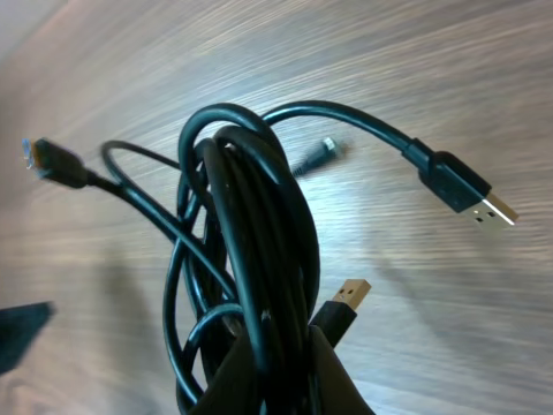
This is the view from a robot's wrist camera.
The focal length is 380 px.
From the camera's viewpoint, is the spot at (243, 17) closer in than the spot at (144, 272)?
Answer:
yes
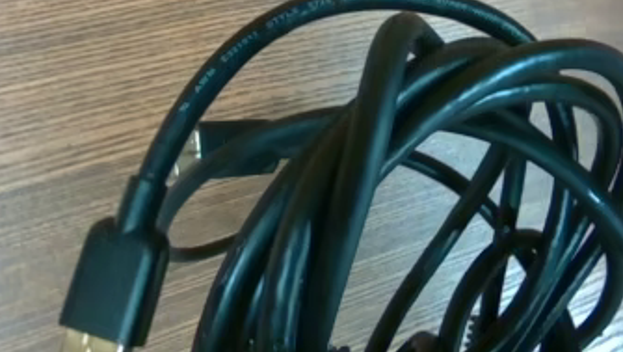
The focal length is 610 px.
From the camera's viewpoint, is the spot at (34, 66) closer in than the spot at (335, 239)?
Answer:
no
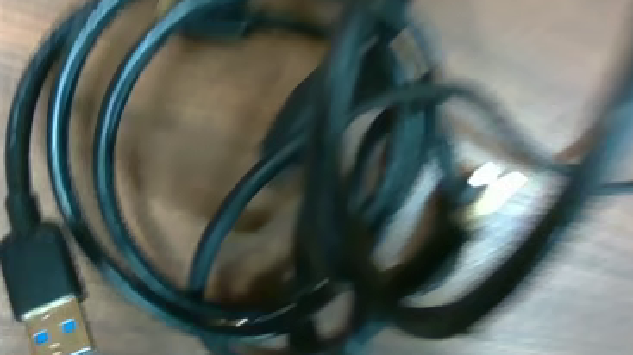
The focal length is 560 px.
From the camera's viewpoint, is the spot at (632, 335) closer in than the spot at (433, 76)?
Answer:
no
